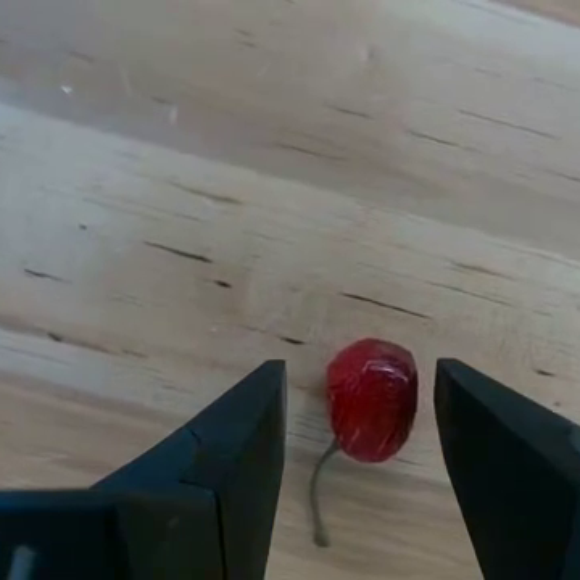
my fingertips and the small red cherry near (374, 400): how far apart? 0.7 cm in a straight line.
